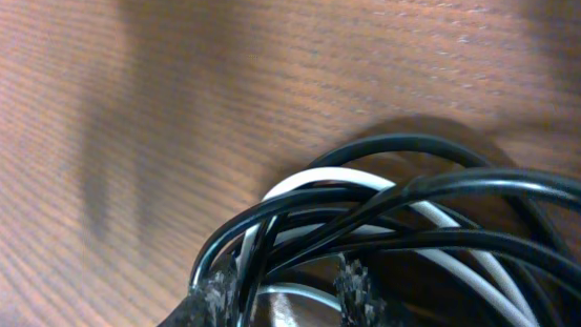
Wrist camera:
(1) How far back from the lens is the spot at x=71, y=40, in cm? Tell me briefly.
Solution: Measured from the camera, the spot at x=71, y=40 is 16.1cm away.
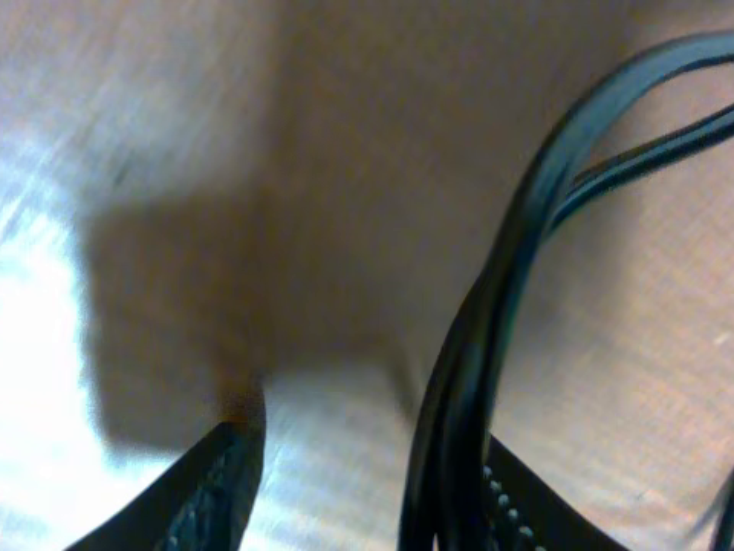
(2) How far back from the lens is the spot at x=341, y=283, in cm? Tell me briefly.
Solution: Measured from the camera, the spot at x=341, y=283 is 9.2cm away.
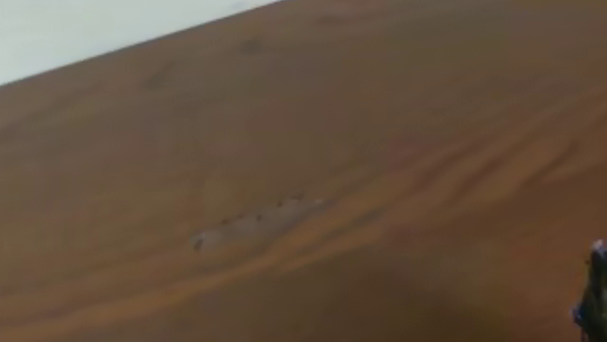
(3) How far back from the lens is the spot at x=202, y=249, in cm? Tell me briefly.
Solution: Measured from the camera, the spot at x=202, y=249 is 34.9cm away.
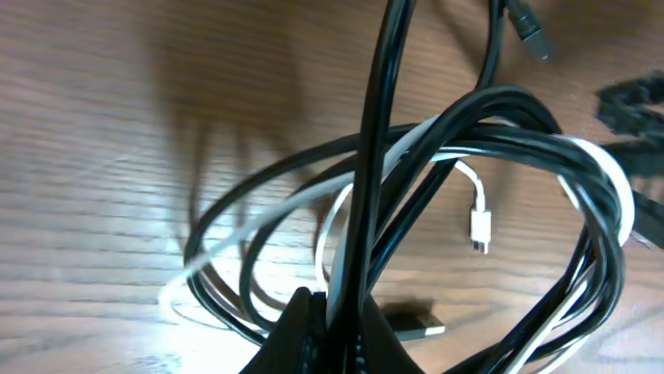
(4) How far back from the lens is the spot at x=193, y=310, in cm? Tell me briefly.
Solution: Measured from the camera, the spot at x=193, y=310 is 15.0cm away.
